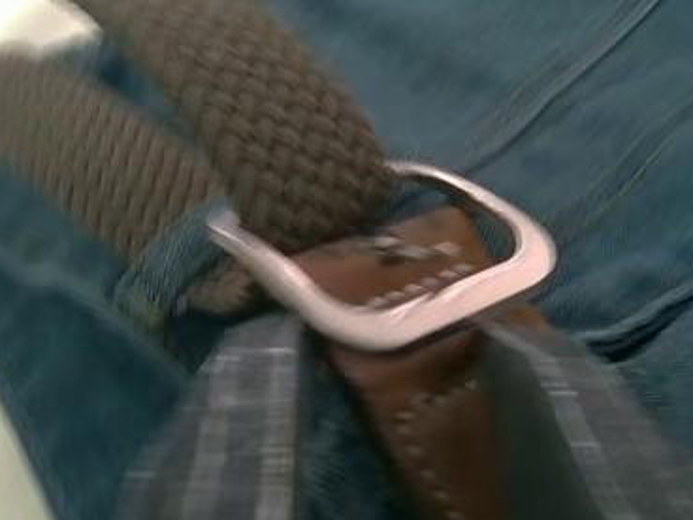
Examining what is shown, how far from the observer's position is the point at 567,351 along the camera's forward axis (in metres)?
0.081

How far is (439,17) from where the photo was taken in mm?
220

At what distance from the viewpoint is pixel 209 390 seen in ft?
0.235

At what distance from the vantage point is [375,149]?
0.113m

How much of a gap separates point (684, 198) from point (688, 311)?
1.18 inches

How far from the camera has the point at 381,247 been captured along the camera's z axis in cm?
10.4

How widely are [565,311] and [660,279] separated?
0.018 metres

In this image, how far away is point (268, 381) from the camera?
7.4 cm

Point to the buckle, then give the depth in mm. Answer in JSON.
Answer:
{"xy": [392, 266], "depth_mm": 101}

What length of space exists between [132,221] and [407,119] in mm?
90

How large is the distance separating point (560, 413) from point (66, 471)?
100mm

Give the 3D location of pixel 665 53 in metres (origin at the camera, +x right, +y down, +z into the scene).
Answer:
(0.081, -0.052, 0.186)

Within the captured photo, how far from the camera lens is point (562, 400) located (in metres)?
0.070

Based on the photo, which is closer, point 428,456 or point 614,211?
point 428,456

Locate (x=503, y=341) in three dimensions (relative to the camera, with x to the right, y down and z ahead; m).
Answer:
(0.018, 0.010, 0.086)

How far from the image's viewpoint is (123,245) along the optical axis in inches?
4.83

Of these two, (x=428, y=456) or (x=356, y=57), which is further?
(x=356, y=57)

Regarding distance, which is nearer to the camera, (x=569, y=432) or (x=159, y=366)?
(x=569, y=432)
